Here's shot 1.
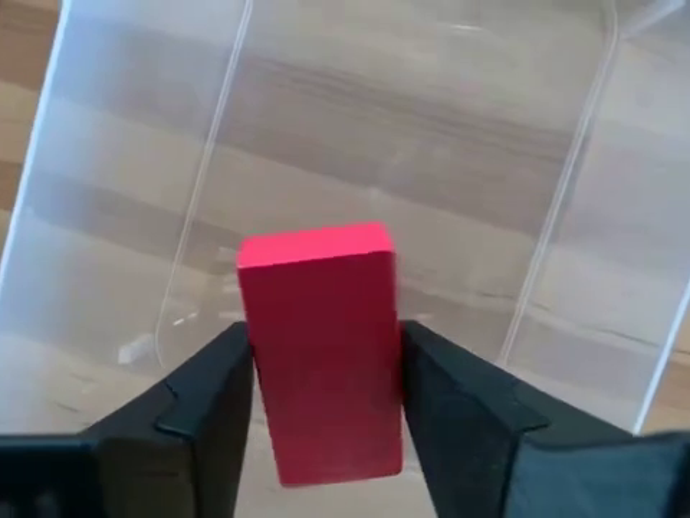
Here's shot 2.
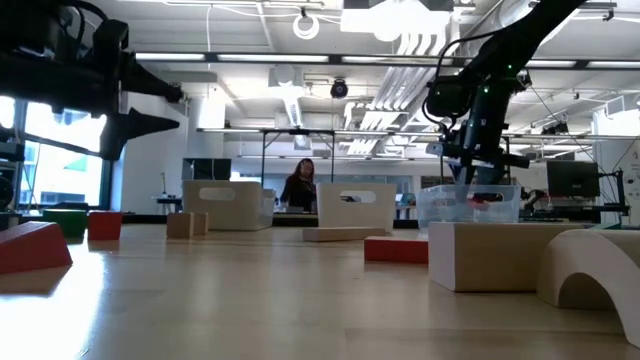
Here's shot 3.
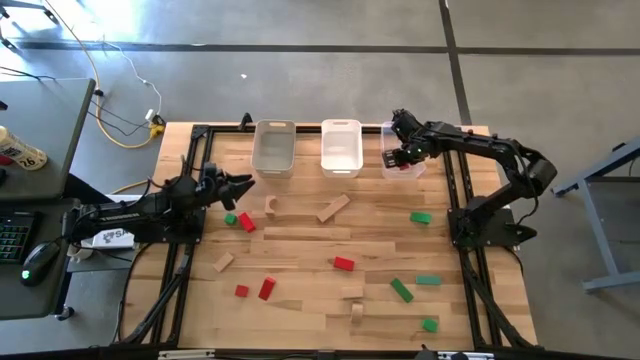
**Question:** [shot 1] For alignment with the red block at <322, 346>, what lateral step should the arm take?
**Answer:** left by 0.3 cm

